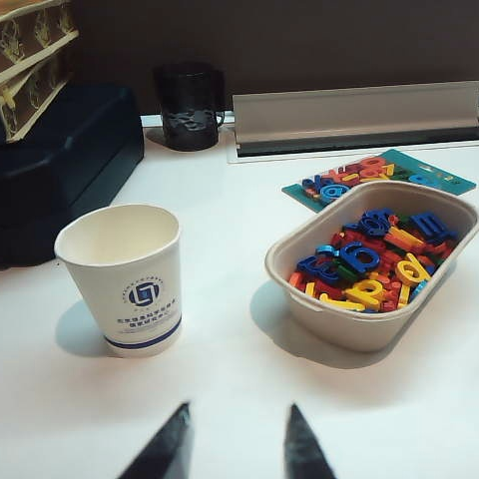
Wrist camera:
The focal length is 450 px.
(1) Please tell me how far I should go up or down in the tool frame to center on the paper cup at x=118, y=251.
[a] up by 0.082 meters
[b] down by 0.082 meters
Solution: [b] down by 0.082 meters
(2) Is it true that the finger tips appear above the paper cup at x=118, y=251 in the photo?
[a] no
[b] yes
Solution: [a] no
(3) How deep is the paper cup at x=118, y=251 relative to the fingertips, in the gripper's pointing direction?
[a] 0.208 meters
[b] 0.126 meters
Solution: [a] 0.208 meters
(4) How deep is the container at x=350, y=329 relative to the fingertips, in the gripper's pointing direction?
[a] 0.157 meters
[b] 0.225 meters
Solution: [a] 0.157 meters
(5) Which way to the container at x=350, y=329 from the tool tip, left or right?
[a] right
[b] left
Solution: [a] right
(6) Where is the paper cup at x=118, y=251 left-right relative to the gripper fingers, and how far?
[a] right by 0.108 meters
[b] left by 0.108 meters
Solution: [b] left by 0.108 meters
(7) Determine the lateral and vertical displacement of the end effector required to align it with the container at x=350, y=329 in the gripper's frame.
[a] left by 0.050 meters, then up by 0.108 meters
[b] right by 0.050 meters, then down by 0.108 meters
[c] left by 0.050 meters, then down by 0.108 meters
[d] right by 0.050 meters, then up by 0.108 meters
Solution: [b] right by 0.050 meters, then down by 0.108 meters
